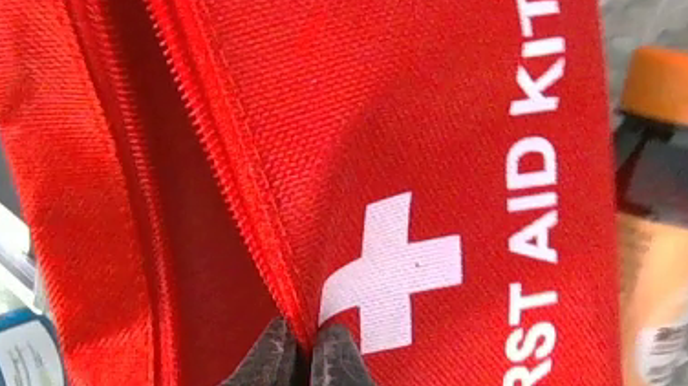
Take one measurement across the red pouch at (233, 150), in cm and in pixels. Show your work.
True span ≈ 12.7 cm
Endpoints: (11, 168), (606, 121)
Span in pixels = sqrt((606 - 11)^2 + (168 - 121)^2) = 597 px
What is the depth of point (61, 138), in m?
0.143
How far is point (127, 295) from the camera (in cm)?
16.1
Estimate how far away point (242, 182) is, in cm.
12.5
